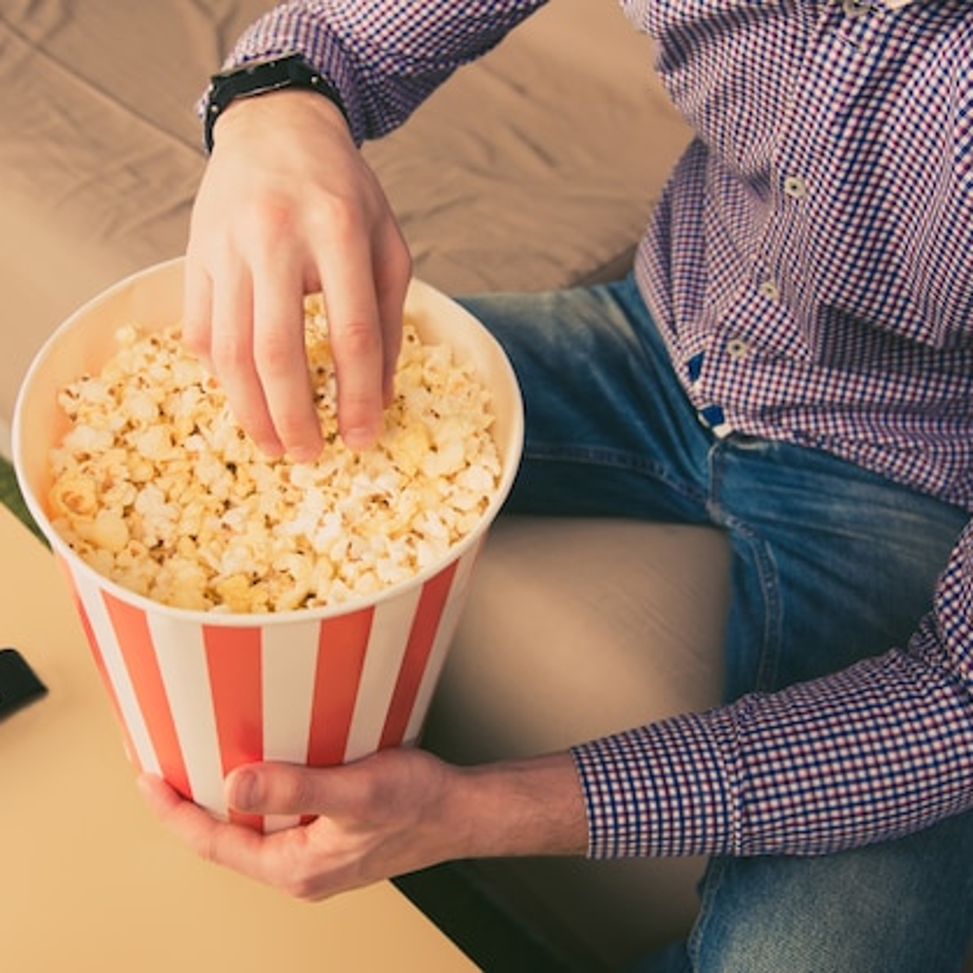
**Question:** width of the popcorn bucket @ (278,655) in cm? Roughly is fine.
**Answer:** 22cm

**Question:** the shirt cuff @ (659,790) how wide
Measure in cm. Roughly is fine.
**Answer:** 7cm

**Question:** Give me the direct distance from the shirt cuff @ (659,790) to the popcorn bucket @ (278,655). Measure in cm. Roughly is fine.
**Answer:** 23cm

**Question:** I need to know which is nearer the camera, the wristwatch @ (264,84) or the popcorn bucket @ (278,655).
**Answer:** the popcorn bucket

